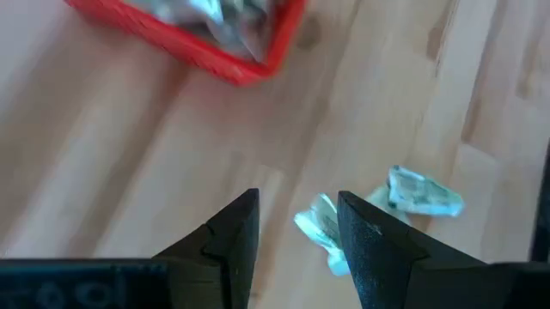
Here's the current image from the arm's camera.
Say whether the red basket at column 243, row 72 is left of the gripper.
Yes.
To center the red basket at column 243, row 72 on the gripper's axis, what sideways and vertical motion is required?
Left 1.1 inches / up 1.8 inches.
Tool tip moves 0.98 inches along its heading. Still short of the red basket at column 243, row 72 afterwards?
Yes.
